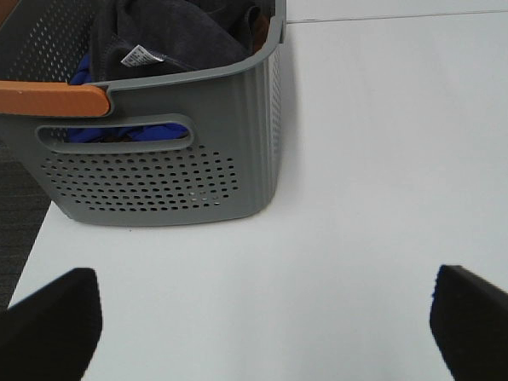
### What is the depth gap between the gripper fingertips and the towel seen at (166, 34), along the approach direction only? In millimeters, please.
414mm

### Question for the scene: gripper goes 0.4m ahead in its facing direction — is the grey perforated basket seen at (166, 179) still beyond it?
no

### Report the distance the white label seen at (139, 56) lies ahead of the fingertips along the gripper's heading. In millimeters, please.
340mm

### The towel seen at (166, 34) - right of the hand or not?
no

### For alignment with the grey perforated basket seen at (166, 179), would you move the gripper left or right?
left

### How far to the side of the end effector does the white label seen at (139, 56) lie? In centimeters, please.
left 12.2cm

